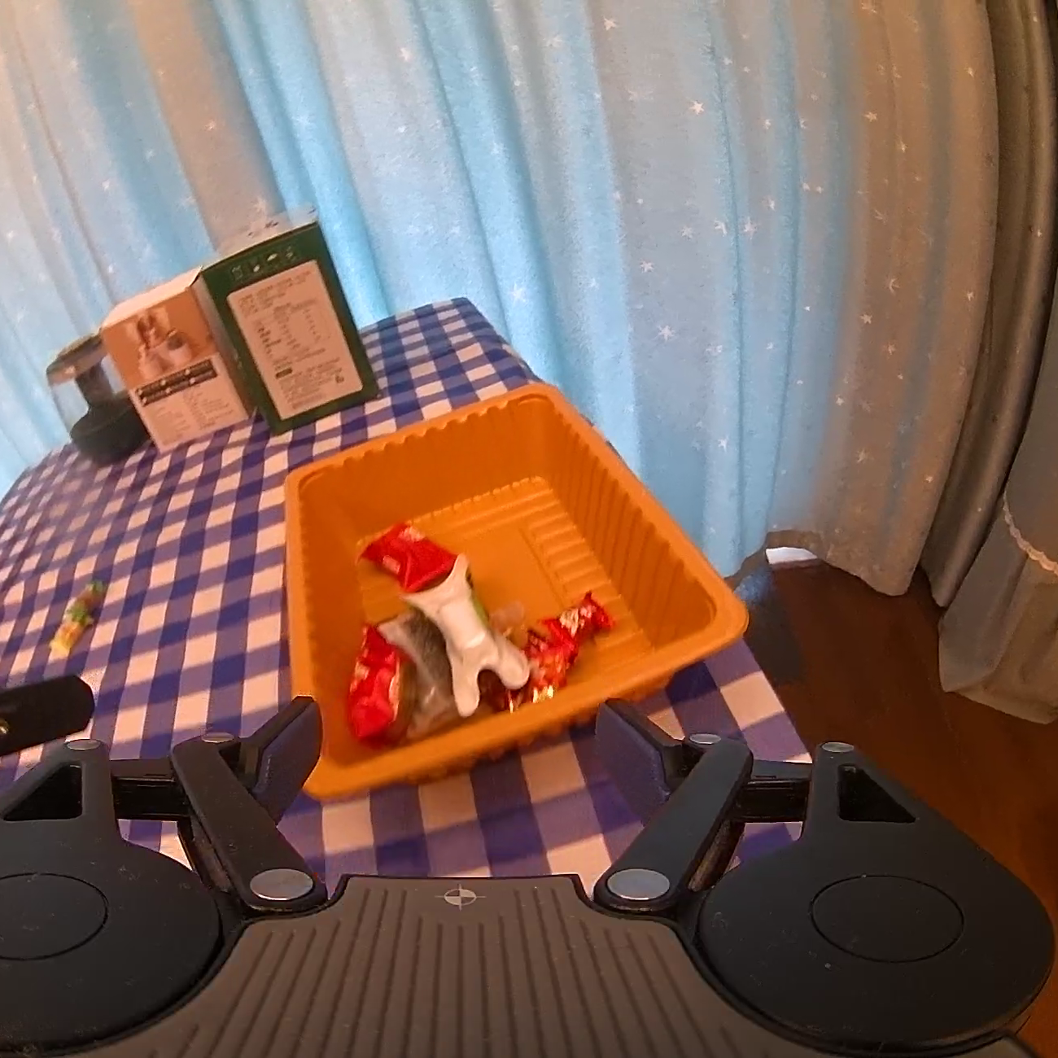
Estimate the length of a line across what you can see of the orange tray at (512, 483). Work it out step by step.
Real size ≈ 21.5 cm
Edges: (290, 651), (664, 511)
Size in the image = √((664 - 290)² + (651 - 511)²) = 399 px
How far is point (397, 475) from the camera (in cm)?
45.4
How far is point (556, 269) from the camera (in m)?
0.84
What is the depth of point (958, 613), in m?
0.94
